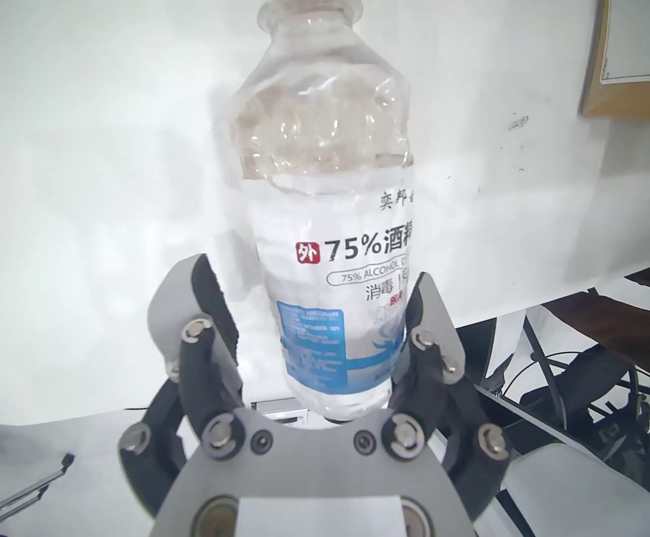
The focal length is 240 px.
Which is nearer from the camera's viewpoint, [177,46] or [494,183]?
[177,46]

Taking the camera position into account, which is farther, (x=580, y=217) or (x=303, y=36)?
(x=580, y=217)

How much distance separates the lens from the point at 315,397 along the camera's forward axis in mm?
110

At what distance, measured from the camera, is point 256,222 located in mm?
75

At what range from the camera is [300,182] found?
6.4 cm

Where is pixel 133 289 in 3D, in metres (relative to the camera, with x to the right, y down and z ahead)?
(-0.100, 0.010, 0.129)

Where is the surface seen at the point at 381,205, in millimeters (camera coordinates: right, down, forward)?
(19, -19, 70)

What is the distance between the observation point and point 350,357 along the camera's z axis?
94mm

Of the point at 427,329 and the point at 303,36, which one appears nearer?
the point at 303,36

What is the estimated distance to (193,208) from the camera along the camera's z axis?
0.379 ft

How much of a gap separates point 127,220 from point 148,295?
43mm

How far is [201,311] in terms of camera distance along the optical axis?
9.4 centimetres

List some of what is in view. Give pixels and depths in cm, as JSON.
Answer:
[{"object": "alcohol bottle", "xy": [326, 202], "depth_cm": 6.6}]

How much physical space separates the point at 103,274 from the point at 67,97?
81mm

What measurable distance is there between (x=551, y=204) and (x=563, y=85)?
7.1 centimetres

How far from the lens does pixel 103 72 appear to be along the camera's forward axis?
0.084 metres

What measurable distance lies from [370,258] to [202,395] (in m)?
0.065

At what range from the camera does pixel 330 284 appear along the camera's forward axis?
0.079m
